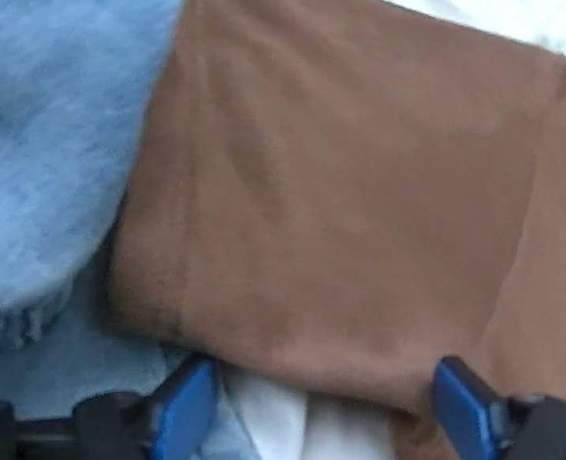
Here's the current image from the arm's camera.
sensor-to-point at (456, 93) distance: 25 centimeters.
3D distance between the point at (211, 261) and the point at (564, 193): 18 centimeters.
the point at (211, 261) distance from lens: 17 centimeters.
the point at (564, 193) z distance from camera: 26 centimeters.
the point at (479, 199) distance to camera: 23 centimeters.
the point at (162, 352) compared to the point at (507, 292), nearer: The point at (162, 352).
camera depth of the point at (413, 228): 21 centimeters.
